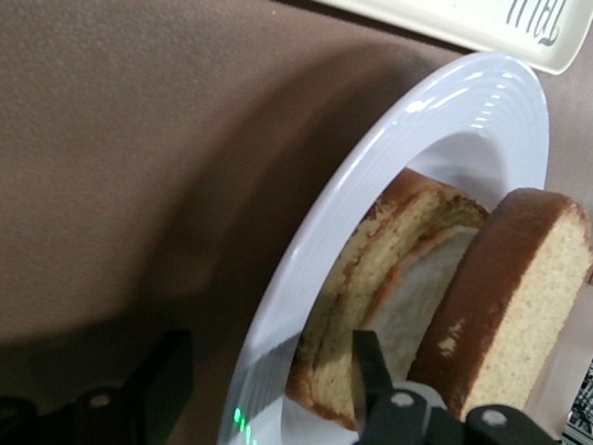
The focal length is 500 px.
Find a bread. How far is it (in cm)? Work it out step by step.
Pixel: (413, 211)
Edge pixels: (305, 405), (444, 185)
Size in pixels = √((444 - 305)² + (405 - 185)²) = 260 px
True size ≈ 9.8 cm
Distance = focal length × true size / size in pixels = 500 × 9.8 / 260 = 18.8 cm
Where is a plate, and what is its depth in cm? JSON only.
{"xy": [469, 128], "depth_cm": 19.1}
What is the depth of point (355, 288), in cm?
17.4
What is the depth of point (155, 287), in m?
0.140
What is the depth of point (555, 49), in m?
0.299
